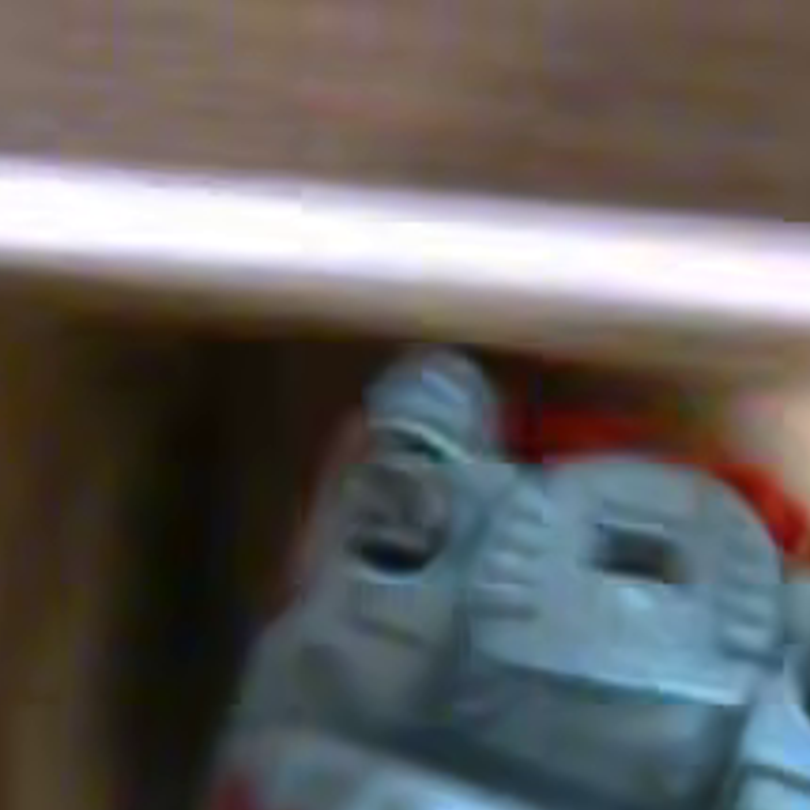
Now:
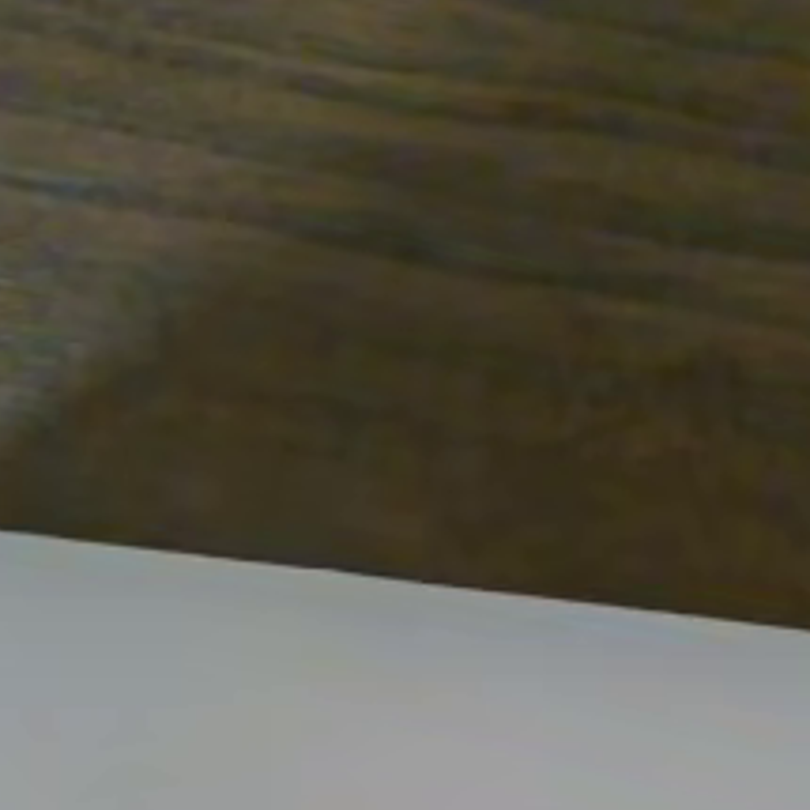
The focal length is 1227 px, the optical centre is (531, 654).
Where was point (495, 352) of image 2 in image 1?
[667, 166]
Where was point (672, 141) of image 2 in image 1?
out of view
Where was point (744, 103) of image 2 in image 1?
out of view
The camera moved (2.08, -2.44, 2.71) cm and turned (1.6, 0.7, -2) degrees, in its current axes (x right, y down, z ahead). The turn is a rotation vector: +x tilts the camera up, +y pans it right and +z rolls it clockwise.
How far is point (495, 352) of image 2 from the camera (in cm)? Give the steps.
Match in image 1: (667, 166)
Lens distortion: small
Corrected for the turn = (667, 166) rotated by (-1.6, -0.7, 2) degrees = (667, 211)
Shift in x = 667 − 495 = 172 px
Pixels from centre = 667 − 531 = 136 px
Depth = (focal length × move right − pixels from centre × move ahead) ÷ shift = (1227 × 2.08 − 136 × 2.71) ÷ 172 = (2552.16 − 368.56) ÷ 172 = 2183.6 ÷ 172 = 12.7 cm
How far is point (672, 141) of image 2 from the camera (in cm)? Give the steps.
Match in image 1: out of view, so can't triangulate
Estimated depth ≈ 12.1 cm
